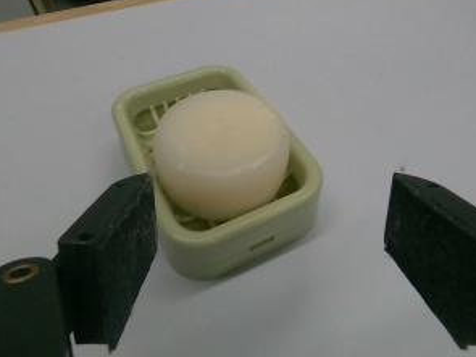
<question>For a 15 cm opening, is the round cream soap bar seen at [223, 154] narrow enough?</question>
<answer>yep</answer>
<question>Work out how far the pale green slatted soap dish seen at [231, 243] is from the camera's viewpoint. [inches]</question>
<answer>6.2 in</answer>
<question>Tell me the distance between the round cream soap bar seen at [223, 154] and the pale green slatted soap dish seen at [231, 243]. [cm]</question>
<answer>4.0 cm</answer>
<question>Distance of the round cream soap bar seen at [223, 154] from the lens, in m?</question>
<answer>0.157 m</answer>
